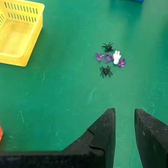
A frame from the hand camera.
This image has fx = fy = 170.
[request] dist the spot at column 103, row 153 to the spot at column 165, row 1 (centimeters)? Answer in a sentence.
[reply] It comes to 59.7 centimeters.
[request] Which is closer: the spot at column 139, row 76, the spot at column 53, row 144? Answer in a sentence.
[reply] The spot at column 53, row 144 is nearer.
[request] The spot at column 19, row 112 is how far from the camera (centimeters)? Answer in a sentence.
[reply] It's 34.9 centimeters away.
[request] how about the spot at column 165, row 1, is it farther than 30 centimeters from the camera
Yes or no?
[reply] Yes
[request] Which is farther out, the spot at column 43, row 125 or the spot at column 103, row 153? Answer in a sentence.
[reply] The spot at column 43, row 125 is farther.
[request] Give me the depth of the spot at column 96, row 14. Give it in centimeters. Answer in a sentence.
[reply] I'd estimate 47.4 centimeters.
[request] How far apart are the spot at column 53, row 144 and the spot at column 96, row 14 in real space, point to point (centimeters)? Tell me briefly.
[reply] Just about 35.1 centimeters.
